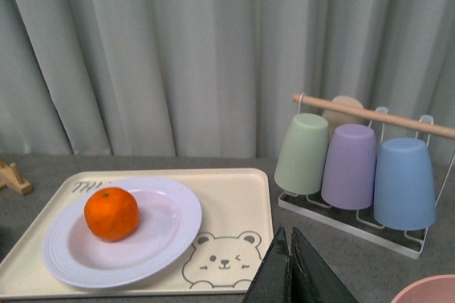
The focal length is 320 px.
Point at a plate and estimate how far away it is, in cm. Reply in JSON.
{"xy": [84, 261], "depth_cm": 43.2}
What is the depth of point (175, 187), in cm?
55.0
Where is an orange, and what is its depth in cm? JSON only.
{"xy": [111, 211], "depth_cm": 45.0}
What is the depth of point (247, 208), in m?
0.547
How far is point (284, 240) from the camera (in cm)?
9.2
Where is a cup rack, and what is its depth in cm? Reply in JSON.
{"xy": [357, 223], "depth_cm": 50.1}
